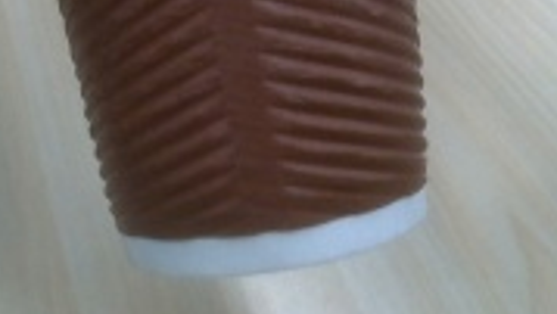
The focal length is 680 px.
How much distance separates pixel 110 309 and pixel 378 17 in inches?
5.07

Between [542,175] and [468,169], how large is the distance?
28 millimetres

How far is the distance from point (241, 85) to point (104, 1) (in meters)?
0.03

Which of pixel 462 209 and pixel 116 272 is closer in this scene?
pixel 116 272

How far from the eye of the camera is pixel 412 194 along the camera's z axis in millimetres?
119

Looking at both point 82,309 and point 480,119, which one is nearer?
point 82,309

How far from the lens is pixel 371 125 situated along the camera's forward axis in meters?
0.11

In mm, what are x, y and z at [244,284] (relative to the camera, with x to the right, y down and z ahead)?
(-11, 39, 208)

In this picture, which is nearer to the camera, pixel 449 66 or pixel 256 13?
pixel 256 13

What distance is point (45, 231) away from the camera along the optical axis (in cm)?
20.9

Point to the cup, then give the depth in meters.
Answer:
(250, 10), 0.098 meters

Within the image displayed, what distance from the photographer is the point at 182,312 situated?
0.20m

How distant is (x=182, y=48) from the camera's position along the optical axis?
10.0 cm

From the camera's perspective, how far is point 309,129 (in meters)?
0.10

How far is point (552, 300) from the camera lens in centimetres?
22.2

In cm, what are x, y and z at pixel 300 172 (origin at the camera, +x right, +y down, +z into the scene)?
(0.3, 0.2, 10.4)

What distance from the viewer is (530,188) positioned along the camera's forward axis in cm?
25.2
